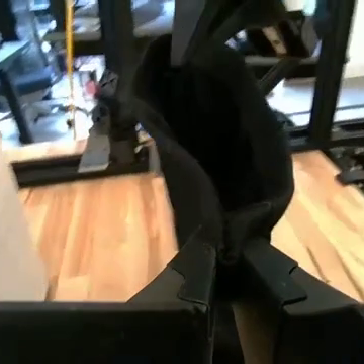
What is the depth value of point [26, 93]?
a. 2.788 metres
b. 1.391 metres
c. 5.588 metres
a.
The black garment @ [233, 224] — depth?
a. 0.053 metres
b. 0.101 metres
b.
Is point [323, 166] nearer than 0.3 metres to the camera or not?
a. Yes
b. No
b.
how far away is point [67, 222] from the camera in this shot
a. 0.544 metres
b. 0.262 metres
a.
